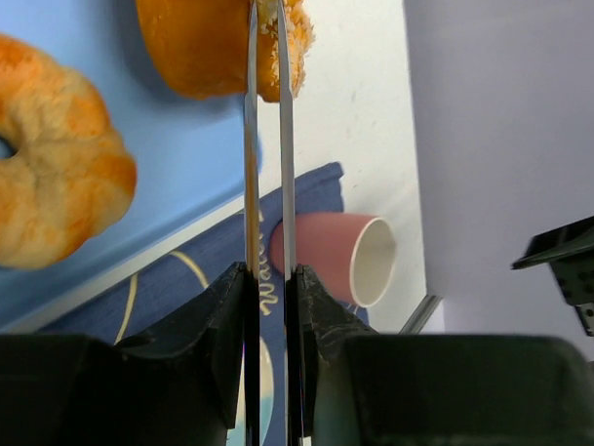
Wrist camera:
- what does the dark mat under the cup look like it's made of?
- It looks like woven fabric, probably a cloth placemat or towel.
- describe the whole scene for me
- A gripper with two long thin fingers is over a white table, at a golden-brown bread-like item near the top of the view. Another ring-shaped one sits on a blue surface at the left. A pink cup lies on its side on a dark blue printed cloth.
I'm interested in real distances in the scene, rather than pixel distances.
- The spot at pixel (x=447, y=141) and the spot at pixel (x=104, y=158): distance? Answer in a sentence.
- The vector from the spot at pixel (x=447, y=141) to the spot at pixel (x=104, y=158) has a length of 571 millimeters.
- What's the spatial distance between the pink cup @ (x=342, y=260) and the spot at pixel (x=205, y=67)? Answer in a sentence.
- A straight line from the pink cup @ (x=342, y=260) to the spot at pixel (x=205, y=67) would be 180 millimeters long.
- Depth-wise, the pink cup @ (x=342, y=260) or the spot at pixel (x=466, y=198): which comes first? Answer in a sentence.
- Of the two, the pink cup @ (x=342, y=260) and the spot at pixel (x=466, y=198), the one nearest the camera is the pink cup @ (x=342, y=260).
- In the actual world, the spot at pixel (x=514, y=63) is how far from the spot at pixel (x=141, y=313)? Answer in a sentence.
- A straight line from the spot at pixel (x=514, y=63) to the spot at pixel (x=141, y=313) would be 581 millimeters long.
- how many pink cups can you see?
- Just one
